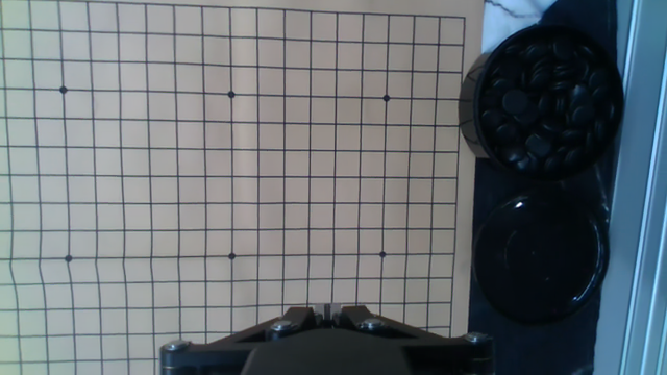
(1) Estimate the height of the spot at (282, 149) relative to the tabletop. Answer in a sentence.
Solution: It's 0 mm up.
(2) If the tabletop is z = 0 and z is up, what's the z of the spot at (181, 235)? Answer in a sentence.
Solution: Its height is 0 mm.
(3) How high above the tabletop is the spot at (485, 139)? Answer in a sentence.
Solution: It's 35 mm up.
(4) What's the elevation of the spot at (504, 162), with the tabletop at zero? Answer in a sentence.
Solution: Its height is 35 mm.
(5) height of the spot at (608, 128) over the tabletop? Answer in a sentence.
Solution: It's 42 mm up.
